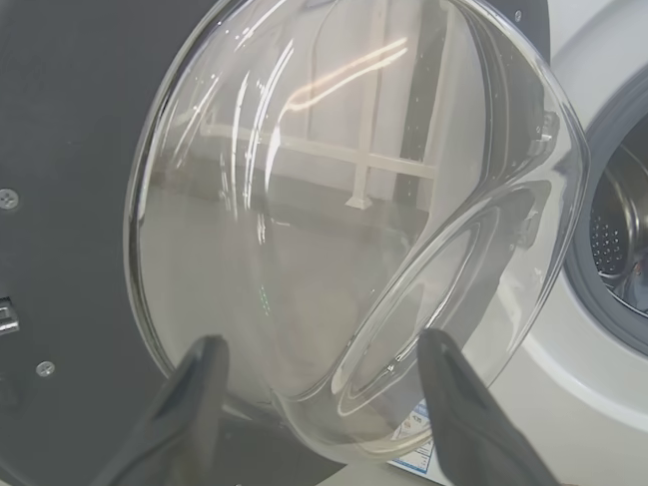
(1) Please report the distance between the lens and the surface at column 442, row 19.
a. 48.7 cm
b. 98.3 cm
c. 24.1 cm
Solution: c
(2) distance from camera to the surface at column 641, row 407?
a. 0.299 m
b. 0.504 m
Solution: b
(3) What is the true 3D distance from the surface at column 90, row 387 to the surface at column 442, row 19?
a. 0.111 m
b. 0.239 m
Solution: b
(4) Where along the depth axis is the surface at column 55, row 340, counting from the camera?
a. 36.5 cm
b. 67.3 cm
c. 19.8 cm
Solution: c
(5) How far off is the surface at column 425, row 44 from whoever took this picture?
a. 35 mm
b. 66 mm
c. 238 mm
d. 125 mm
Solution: c
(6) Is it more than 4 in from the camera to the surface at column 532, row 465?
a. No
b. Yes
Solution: a
